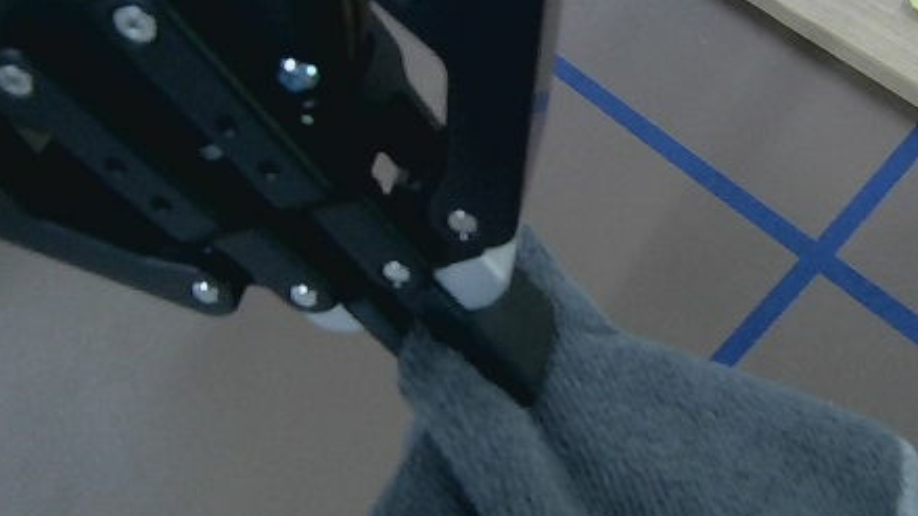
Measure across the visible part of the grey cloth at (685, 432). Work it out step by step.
Actual size ≈ 8.9 cm
Edges: (416, 430), (893, 434)
Apparent size = sqrt((893 - 416)^2 + (434 - 430)^2) = 477 px
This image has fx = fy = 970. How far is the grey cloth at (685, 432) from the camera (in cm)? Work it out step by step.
Depth = focal length * actual size / apparent size = 970 * 8.9 / 477 = 18.1 cm
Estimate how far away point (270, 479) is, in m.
0.437
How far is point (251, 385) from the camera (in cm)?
46.8
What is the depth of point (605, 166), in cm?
46.8
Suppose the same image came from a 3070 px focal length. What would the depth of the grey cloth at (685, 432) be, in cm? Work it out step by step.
Depth = focal length * actual size / apparent size = 3070 * 8.9 / 477 = 57.3 cm
